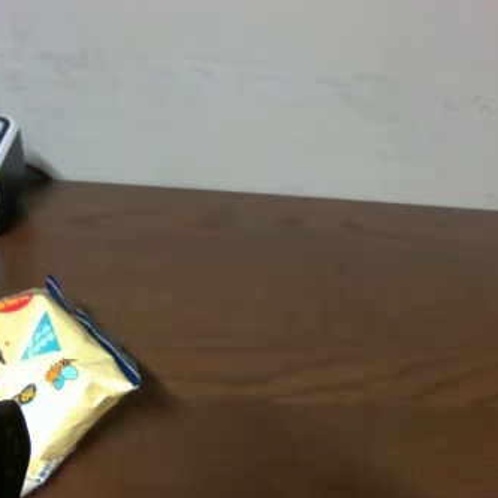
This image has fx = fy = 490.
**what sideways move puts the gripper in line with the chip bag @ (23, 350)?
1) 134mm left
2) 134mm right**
1

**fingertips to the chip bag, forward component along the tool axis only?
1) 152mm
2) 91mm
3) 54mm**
1

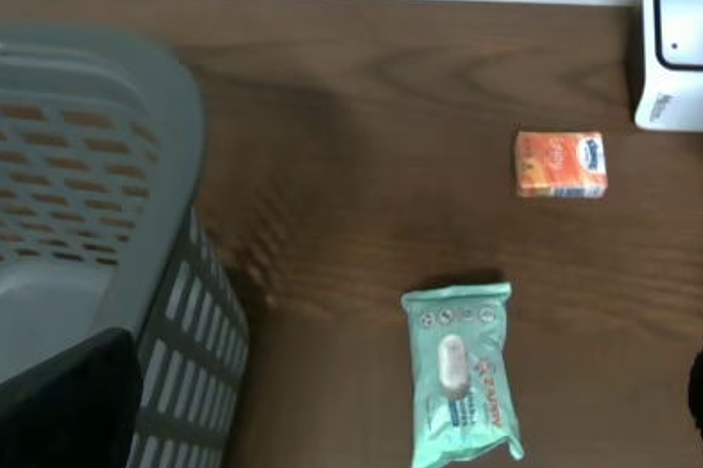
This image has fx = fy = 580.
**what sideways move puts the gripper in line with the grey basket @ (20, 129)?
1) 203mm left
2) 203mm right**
1

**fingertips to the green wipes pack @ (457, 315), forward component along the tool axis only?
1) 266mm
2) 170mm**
1

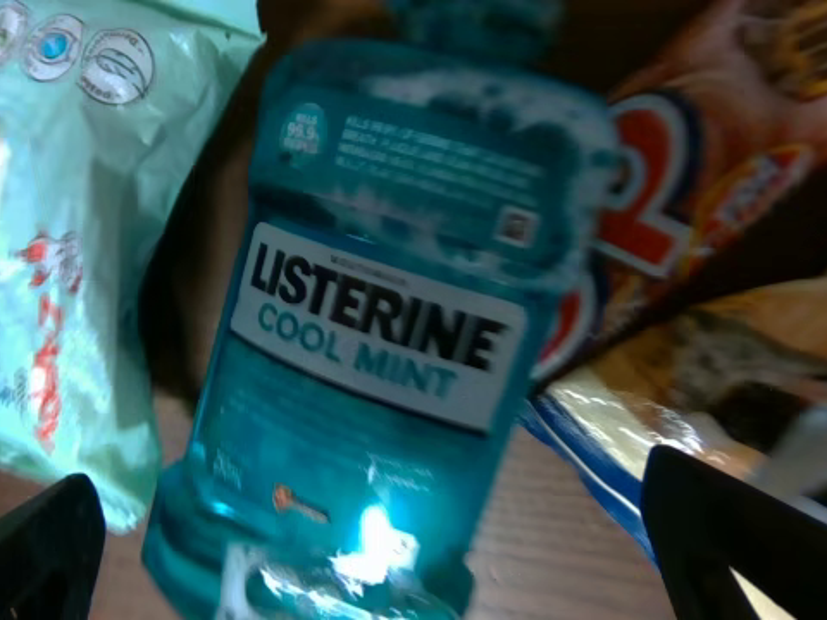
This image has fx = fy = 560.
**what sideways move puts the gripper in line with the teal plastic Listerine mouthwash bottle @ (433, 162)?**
14mm right

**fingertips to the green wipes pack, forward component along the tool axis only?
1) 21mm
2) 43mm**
2

